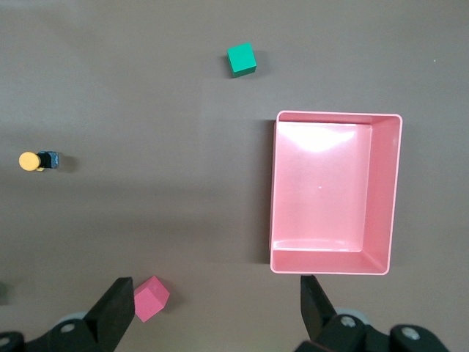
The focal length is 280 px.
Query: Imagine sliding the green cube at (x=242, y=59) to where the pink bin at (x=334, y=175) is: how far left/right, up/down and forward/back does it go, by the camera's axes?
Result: right 21.3 centimeters, down 23.9 centimeters and forward 6.8 centimeters
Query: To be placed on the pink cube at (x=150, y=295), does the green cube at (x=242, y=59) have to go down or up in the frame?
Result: down
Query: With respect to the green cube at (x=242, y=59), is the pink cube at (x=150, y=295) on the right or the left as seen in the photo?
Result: left
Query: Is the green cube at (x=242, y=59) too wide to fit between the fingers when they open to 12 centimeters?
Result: nope
